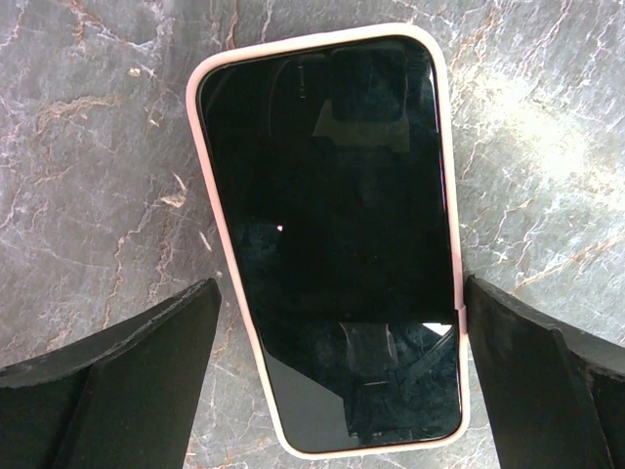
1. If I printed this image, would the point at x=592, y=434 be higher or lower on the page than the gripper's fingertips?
Lower.
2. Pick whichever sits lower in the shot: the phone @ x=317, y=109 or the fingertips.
The fingertips.
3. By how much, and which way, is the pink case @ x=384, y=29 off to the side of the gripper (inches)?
Right: 0.5 inches.
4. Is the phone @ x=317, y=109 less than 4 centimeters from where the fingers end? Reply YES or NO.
NO.
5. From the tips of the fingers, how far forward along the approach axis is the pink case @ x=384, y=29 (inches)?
Around 1.5 inches.
